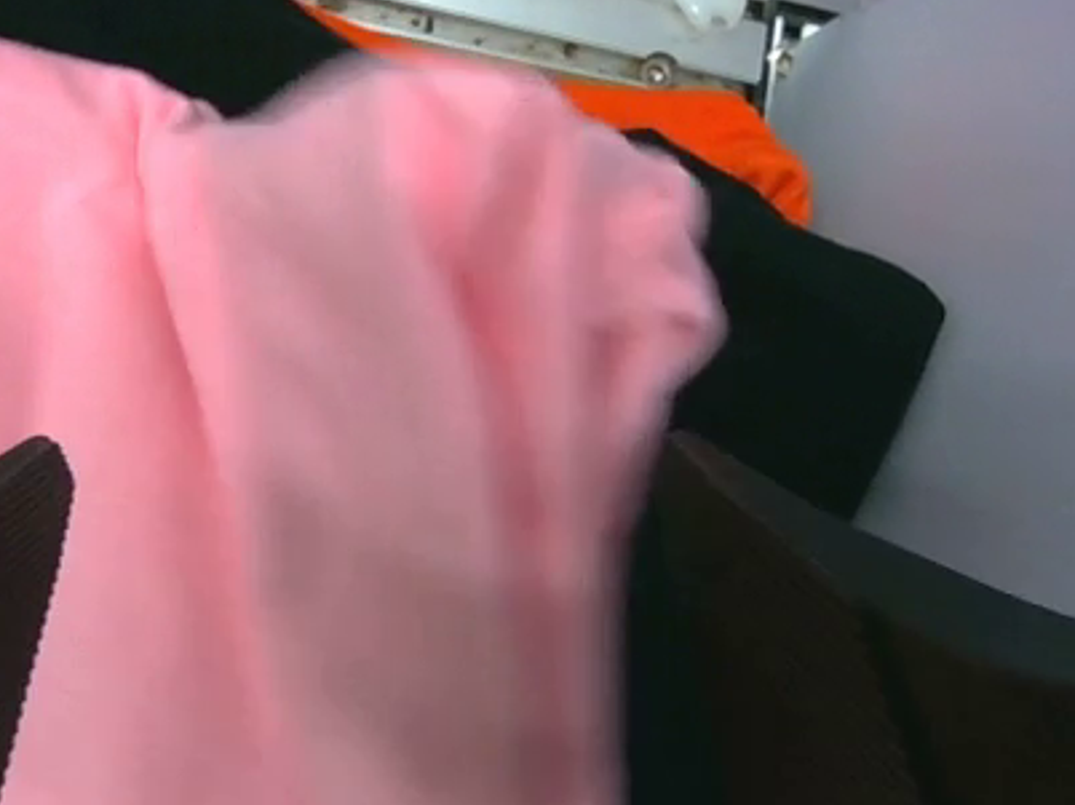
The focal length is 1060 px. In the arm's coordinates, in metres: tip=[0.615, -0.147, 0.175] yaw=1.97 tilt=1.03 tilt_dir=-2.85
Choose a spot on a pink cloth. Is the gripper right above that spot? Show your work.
Pink cloth: at (399, 383)
Where the gripper would land: (302, 467)
Gap right in the picture ≈ 0.022 m
Gap up in the picture ≈ 0.019 m
Picture right, in the arm's axes = (cos(yaw), sin(yaw)) = (cos(1.97), sin(1.97)) = (-0.389, 0.921)
Picture up, in the arm's axes = (-sin(yaw), cos(yaw)) = (-0.921, -0.389)
Move = gap right × picture right + gap up × picture up = 0.022 × (-0.389, 0.921) + 0.019 × (-0.921, -0.389) = (-0.026, 0.013) m
Goal = tip + move = (0.615, -0.147) + (-0.026, 0.013) = (0.589, -0.134) m
Distance to move = √((-0.026)² + 0.013²) = 0.029 m
Lined up (within 0.02 m)? 0.029 ≥ 0.02, so no
